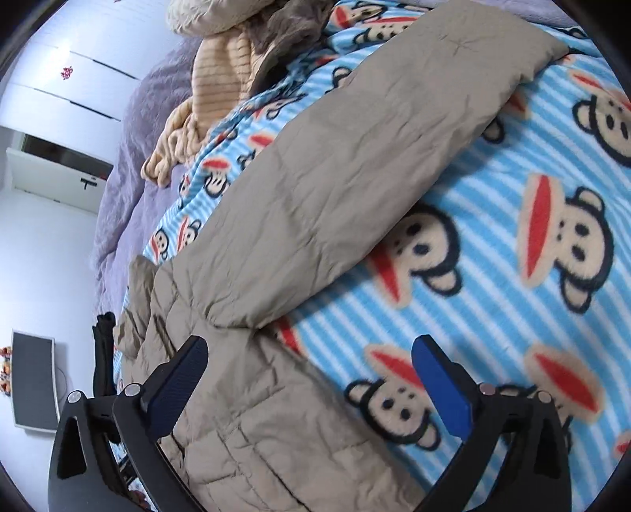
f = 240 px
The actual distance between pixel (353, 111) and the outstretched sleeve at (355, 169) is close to 6.4 centimeters.
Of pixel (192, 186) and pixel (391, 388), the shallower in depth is pixel (391, 388).
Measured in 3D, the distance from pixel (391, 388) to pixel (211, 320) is 18.4 centimeters.
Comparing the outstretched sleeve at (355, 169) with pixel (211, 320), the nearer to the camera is the outstretched sleeve at (355, 169).
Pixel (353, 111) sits 16.2 centimeters from the camera.
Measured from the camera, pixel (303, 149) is 18.5 centimeters away.
